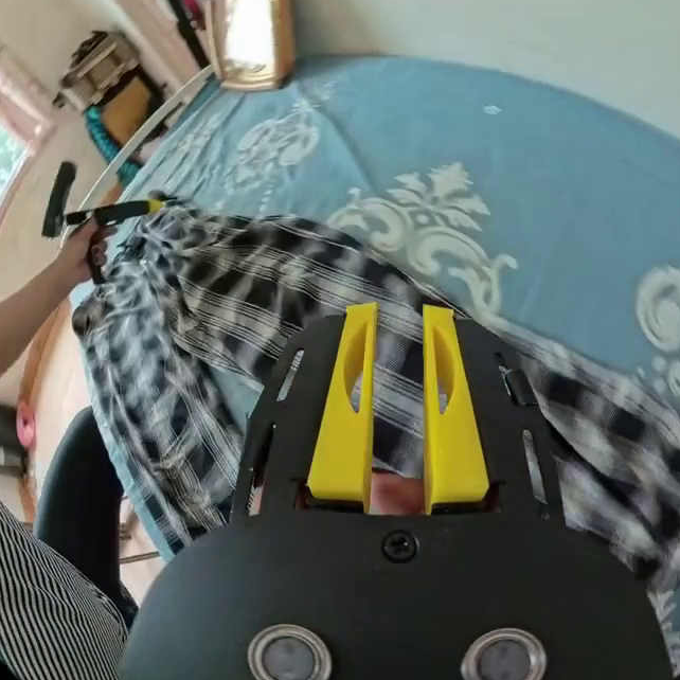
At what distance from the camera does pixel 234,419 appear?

The depth is 36.6 centimetres.

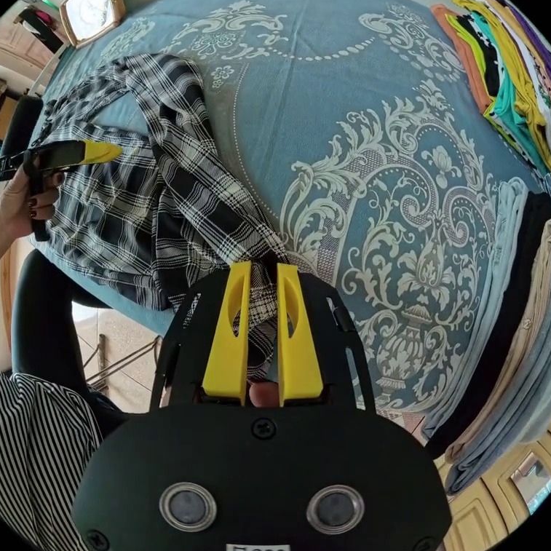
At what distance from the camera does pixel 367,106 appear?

The depth is 20.0 centimetres.

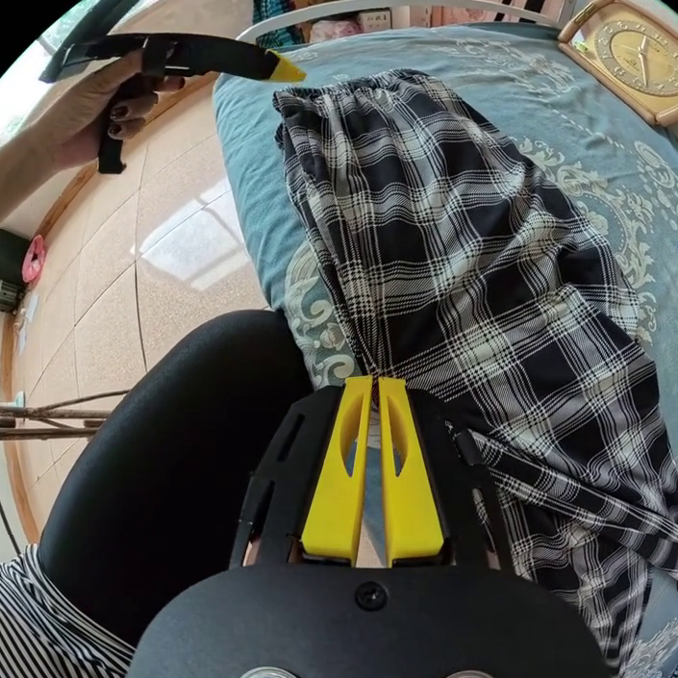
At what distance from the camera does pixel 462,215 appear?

The depth is 20.6 centimetres.

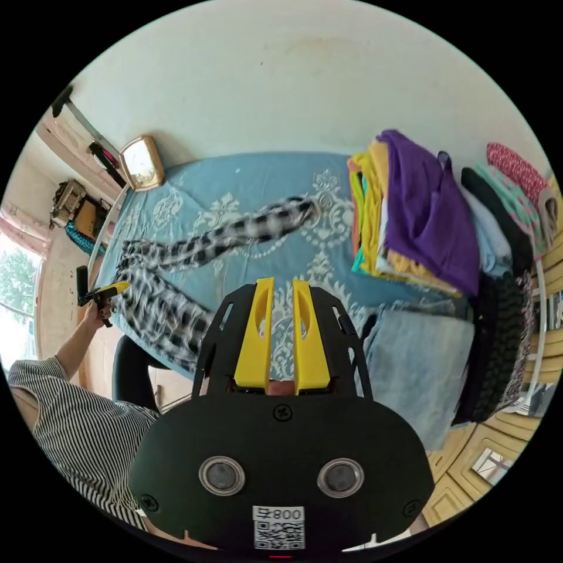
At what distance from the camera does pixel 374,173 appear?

The depth is 32.0 centimetres.

